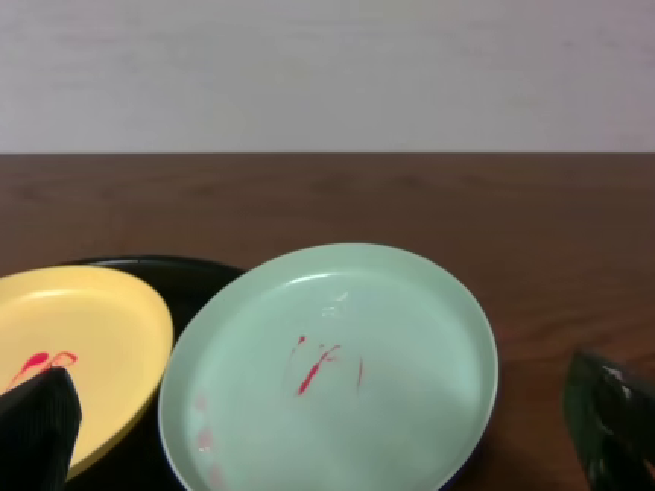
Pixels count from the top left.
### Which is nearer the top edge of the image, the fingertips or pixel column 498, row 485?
The fingertips

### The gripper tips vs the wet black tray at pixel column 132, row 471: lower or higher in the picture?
Higher

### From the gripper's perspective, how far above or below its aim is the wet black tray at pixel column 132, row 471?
Down: 0.152 meters

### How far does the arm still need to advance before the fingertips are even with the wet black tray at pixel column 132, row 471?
Roughly 0.103 meters

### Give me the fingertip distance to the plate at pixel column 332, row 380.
Roughly 0.191 meters

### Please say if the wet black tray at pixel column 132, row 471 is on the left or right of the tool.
Left

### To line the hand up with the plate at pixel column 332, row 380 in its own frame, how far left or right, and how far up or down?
Right: 0.014 meters, then down: 0.126 meters

